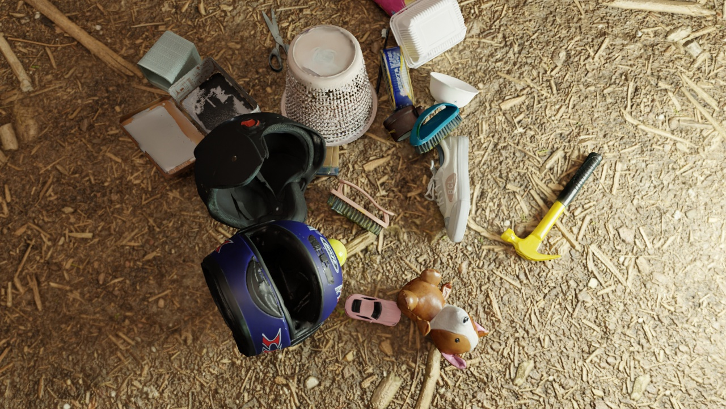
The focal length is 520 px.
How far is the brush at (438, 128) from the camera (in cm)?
114.3
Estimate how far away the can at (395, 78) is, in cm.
120.9
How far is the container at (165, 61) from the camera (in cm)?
120.5
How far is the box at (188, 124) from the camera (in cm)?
116.1
